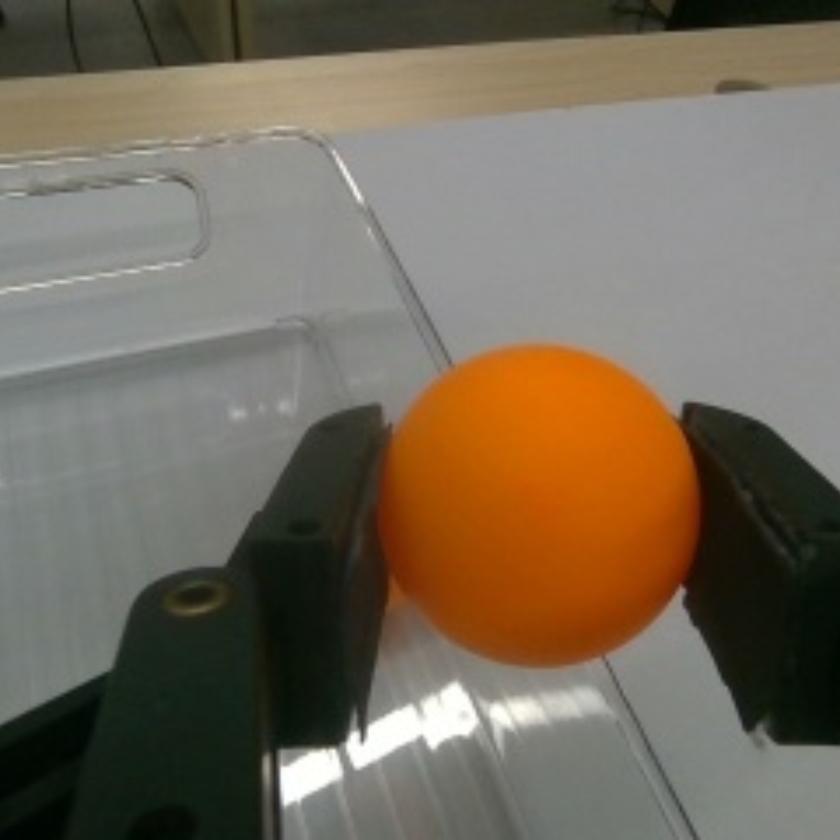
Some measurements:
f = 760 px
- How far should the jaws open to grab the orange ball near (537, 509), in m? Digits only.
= 0.034
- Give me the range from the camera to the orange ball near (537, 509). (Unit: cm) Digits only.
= 7.1
